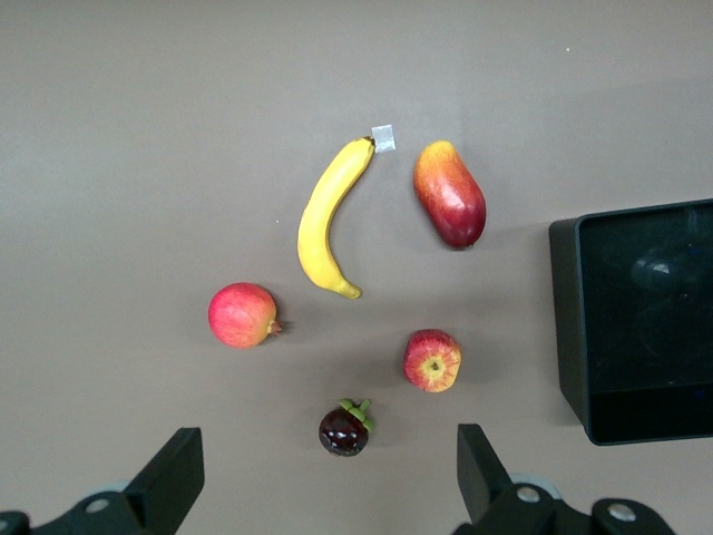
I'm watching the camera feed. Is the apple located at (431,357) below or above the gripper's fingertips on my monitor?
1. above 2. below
1
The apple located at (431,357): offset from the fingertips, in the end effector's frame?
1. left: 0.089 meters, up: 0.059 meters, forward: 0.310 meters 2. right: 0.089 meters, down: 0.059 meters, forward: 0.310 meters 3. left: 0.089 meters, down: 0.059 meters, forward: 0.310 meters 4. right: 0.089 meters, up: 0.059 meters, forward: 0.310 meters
2
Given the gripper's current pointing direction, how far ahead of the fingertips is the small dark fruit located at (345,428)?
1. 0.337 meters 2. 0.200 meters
1
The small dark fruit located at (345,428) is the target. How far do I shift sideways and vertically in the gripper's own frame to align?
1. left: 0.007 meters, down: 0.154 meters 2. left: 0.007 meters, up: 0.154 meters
1
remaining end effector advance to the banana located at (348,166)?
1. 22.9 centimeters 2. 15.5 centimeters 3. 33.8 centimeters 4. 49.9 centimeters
3
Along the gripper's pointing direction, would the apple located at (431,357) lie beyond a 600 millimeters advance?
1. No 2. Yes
1
